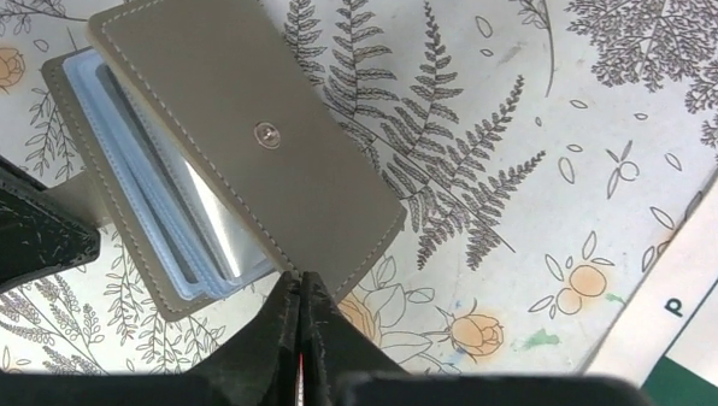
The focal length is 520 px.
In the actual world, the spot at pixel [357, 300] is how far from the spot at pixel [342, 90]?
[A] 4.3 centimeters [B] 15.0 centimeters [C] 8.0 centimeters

[C] 8.0 centimeters

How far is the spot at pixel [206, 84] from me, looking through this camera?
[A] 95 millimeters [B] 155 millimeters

[B] 155 millimeters

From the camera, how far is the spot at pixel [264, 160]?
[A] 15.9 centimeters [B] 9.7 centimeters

[A] 15.9 centimeters

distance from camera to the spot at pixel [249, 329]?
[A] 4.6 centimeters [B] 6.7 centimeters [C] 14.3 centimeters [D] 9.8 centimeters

[D] 9.8 centimeters

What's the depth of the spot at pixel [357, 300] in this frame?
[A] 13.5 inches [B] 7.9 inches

[B] 7.9 inches

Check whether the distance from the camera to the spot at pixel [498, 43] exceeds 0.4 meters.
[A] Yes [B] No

[B] No

